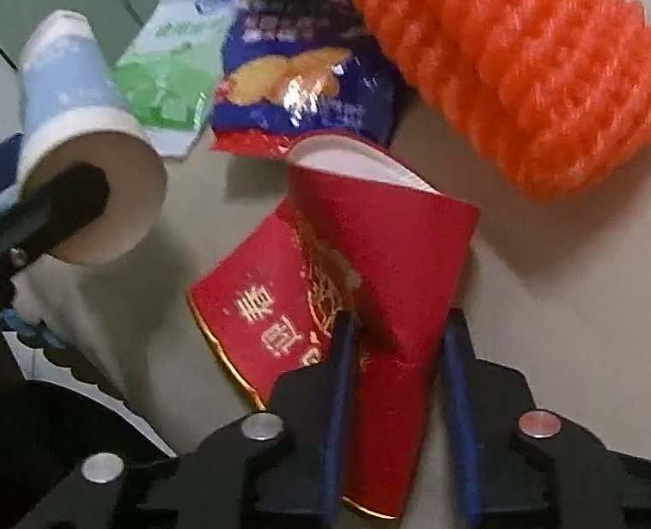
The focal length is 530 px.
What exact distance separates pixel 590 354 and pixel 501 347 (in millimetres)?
24

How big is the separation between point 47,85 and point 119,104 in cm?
2.8

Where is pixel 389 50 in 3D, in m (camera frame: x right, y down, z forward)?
(0.018, -0.061, 0.142)

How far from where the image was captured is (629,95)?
0.346 feet

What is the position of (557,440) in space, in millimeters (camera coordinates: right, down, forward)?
(35, 29, 74)

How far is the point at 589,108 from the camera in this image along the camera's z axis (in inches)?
4.09

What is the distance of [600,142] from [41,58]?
18.1 cm

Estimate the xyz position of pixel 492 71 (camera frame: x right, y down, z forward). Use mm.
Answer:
(39, -45, 113)

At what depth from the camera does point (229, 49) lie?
0.222 m

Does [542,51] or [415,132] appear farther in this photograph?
[415,132]

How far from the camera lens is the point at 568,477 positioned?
0.067 m

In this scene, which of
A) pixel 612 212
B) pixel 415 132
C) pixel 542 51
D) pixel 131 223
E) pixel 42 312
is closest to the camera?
pixel 542 51

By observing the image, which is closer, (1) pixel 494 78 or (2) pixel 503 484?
(2) pixel 503 484

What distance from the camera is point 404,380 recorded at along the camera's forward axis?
0.377ft

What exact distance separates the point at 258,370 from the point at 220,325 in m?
0.020

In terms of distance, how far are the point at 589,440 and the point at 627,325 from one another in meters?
0.061

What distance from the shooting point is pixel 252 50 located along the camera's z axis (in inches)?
8.51

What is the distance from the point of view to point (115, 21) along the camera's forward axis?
1.451 metres

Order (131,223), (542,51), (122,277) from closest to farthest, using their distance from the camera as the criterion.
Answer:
(542,51), (131,223), (122,277)

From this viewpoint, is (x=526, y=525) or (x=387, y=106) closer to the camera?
(x=526, y=525)

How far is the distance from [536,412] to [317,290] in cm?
7.3

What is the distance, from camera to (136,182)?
0.517 ft

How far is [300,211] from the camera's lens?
126mm
